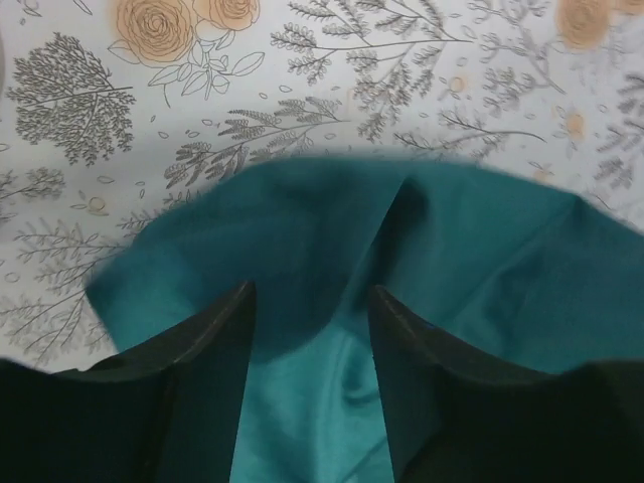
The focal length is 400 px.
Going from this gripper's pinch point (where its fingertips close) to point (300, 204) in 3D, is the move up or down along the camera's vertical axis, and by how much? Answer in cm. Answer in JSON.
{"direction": "up", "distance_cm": 4.2}

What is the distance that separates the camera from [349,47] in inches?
8.85

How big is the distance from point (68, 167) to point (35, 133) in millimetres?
22

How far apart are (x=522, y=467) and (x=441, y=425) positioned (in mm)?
19

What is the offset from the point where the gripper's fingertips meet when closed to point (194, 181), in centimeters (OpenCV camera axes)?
(-6.7, -5.4, 7.5)

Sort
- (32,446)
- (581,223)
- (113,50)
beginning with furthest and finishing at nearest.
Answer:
(581,223)
(113,50)
(32,446)

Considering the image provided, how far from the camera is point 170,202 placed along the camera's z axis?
0.737ft

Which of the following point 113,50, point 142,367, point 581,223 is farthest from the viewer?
point 581,223

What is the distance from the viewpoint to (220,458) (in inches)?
3.88

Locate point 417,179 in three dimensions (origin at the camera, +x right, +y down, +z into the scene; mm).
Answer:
(65, -41, 248)

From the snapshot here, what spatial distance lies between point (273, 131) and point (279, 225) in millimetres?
55

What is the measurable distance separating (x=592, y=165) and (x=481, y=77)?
0.358 feet

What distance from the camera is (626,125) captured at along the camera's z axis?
27.5cm

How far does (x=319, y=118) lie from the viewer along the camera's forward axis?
0.231 meters

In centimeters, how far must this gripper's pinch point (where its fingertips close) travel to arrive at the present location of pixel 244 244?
9.9

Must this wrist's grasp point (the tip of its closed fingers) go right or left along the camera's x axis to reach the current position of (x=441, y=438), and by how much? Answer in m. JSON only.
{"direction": "right", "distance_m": 0.022}

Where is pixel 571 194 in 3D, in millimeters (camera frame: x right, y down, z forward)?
(179, -35, 273)

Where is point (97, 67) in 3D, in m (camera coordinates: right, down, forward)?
(-0.112, -0.091, 0.201)

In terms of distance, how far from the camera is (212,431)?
0.296 feet

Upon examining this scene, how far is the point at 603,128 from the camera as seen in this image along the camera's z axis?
0.272 meters

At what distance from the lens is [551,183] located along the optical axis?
27.4cm

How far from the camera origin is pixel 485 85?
0.247 meters

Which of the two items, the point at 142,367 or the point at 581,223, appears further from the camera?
the point at 581,223

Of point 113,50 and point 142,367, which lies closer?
point 142,367

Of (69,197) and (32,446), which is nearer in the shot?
(32,446)

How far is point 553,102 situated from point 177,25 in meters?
0.238
